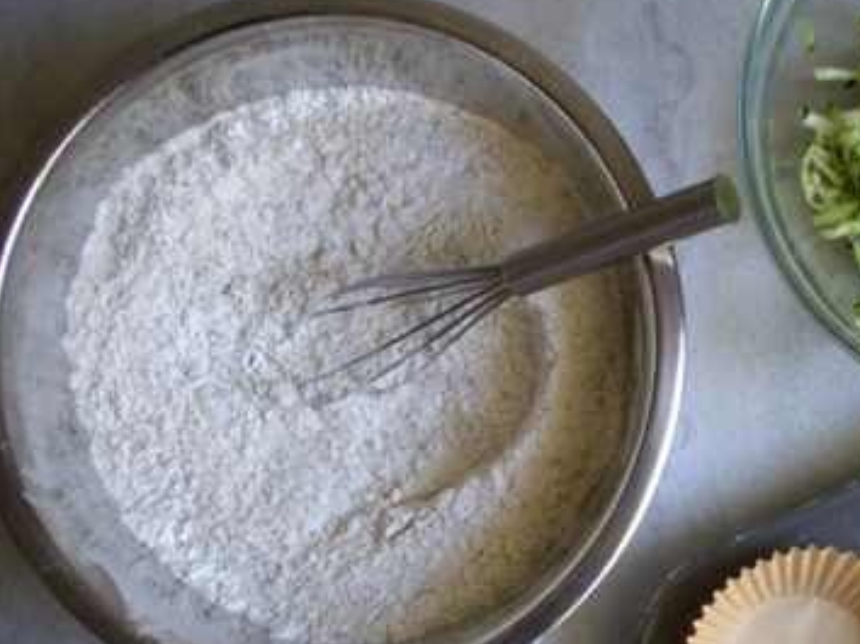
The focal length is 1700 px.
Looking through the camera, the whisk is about 0.48 m away.
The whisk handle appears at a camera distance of 0.44 m.
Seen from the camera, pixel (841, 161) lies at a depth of 0.48 m.
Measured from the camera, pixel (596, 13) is 0.52 m away.
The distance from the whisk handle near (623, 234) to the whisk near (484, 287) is 0.06 m.
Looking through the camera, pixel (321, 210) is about 0.49 m away.
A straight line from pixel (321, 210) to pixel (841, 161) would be 0.15 m long.
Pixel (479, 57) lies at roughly 0.47 m from the camera.
